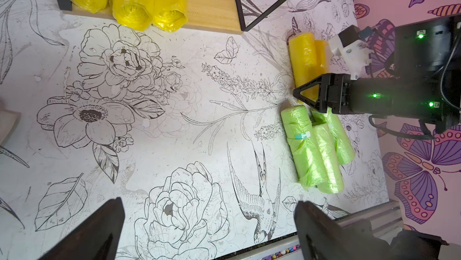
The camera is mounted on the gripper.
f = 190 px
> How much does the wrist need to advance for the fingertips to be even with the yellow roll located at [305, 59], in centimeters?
About 34.0 cm.
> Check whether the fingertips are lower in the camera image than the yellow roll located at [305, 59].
Yes.
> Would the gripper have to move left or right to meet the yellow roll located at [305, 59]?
Right.
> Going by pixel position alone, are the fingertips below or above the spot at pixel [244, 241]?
Above.
